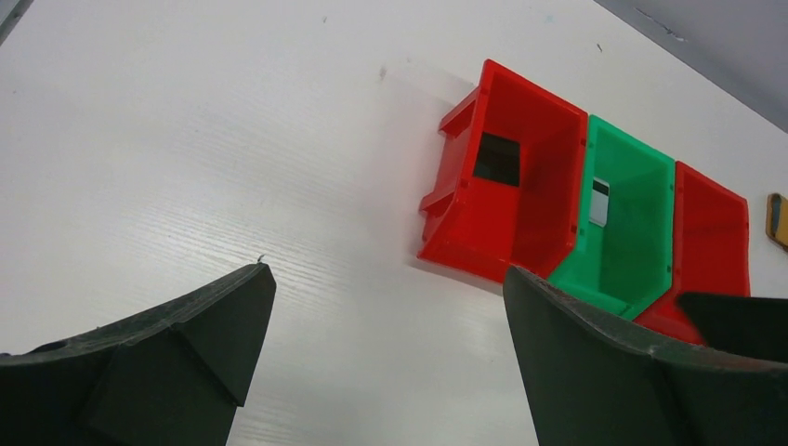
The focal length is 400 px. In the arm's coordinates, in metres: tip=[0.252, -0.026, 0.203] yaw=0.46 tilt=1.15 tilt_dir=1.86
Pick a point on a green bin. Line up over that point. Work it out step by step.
Green bin: pixel (614, 274)
Going straight down, the gripper lands at: (307, 298)
Gap right in the image ≈ 0.324 m
Gap up in the image ≈ 0.035 m
Image right, in the arm's axes = (cos(yaw), sin(yaw)) = (cos(0.46), sin(0.46)) = (0.896, 0.444)
Image up, in the arm's axes = (-sin(yaw), cos(yaw)) = (-0.444, 0.896)
Move = gap right × image right + gap up × image up = 0.324 × (0.896, 0.444) + 0.035 × (-0.444, 0.896) = (0.275, 0.175) m
Target = tip + move = (0.252, -0.026) + (0.275, 0.175) = (0.527, 0.149) m
Distance to move = √(0.275² + 0.175²) = 0.326 m
Lined up before moving (within 0.02 m)? 0.326 ≥ 0.02, so no
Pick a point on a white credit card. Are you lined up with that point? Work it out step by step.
White credit card: pixel (603, 188)
Going straight down, the gripper lands at: (307, 298)
Gap right in the image ≈ 0.333 m
Gap up in the image ≈ 0.138 m
Image right, in the arm's axes = (cos(yaw), sin(yaw)) = (cos(0.46), sin(0.46)) = (0.896, 0.444)
Image up, in the arm's axes = (-sin(yaw), cos(yaw)) = (-0.444, 0.896)
Move = gap right × image right + gap up × image up = 0.333 × (0.896, 0.444) + 0.138 × (-0.444, 0.896) = (0.237, 0.272) m
Target = tip + move = (0.252, -0.026) + (0.237, 0.272) = (0.489, 0.246) m
Distance to move = √(0.237² + 0.272²) = 0.361 m
Lined up (within 0.02 m)? 0.361 ≥ 0.02, so no
